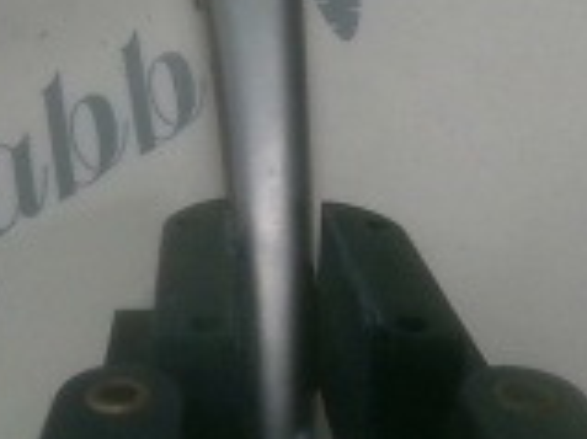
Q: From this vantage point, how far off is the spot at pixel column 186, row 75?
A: 11.6 cm
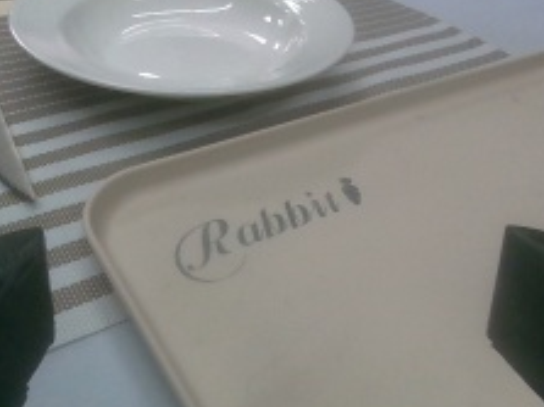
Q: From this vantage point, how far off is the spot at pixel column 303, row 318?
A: 19.9 cm
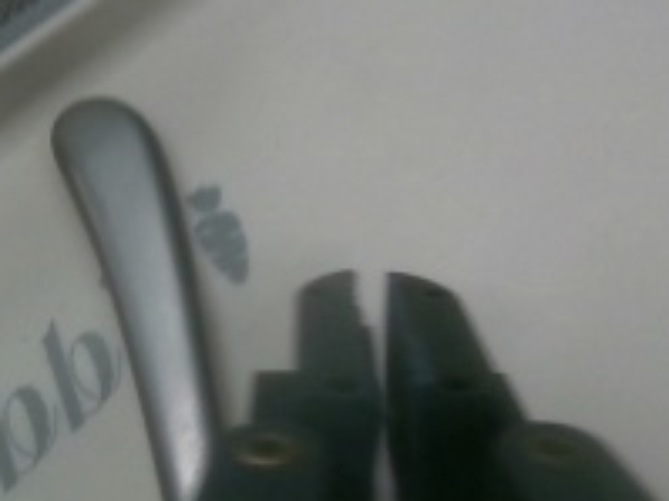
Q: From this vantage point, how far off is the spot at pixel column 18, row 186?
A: 13.0 cm
